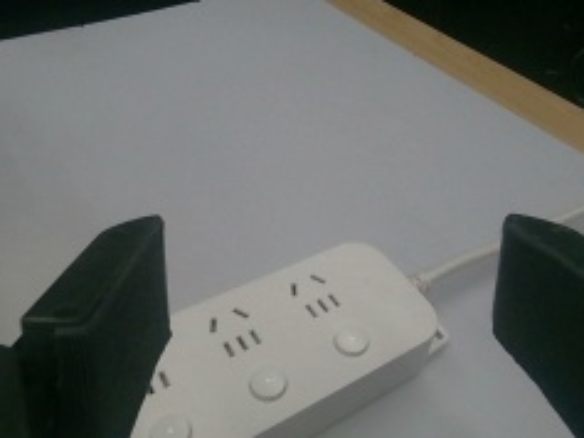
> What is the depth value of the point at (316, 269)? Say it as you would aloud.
Twenty-six centimetres
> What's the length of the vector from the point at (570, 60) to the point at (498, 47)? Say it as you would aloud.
Twenty-seven centimetres
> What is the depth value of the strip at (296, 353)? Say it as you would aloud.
Twenty-three centimetres
